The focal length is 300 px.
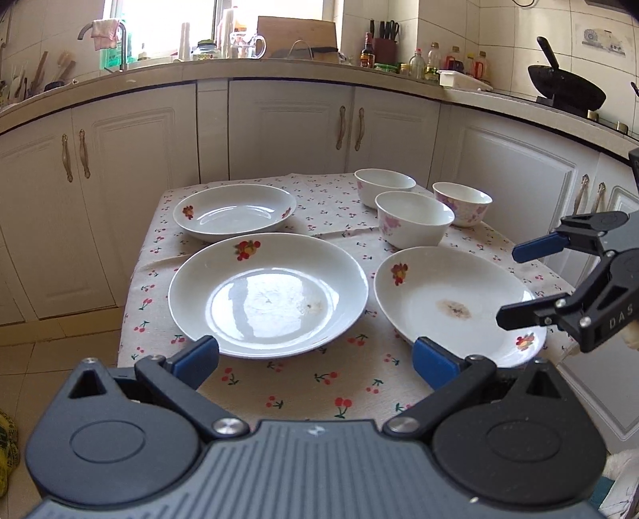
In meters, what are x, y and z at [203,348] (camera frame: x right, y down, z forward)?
(-0.048, 0.034, 0.118)

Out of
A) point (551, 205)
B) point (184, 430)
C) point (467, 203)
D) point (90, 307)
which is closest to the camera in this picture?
point (184, 430)

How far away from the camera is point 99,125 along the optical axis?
572mm

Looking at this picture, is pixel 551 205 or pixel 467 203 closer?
pixel 467 203

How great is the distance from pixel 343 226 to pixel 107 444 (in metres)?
0.414

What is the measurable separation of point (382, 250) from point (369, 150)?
2.191 feet

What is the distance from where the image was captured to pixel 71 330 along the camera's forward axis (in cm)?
82.0

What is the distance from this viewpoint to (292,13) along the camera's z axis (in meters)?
1.014

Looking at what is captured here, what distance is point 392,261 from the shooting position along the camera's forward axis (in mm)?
305

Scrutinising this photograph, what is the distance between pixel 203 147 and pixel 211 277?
602 mm

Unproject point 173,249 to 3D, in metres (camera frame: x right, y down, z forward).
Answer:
(-0.190, -0.025, 0.363)

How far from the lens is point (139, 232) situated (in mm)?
785

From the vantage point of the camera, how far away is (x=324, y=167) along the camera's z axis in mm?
912

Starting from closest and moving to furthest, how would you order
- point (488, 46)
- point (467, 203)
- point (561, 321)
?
point (561, 321)
point (467, 203)
point (488, 46)

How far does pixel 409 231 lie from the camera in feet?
1.132

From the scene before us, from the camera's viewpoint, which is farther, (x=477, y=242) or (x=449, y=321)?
(x=477, y=242)

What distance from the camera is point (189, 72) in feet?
1.877

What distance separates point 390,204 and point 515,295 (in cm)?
21.8

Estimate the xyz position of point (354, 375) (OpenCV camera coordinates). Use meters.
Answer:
(0.029, 0.083, 0.219)

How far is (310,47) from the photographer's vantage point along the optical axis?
39.41 inches

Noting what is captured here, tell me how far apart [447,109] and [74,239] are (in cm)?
134.1

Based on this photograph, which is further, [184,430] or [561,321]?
[561,321]

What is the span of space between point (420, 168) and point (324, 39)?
0.715 meters
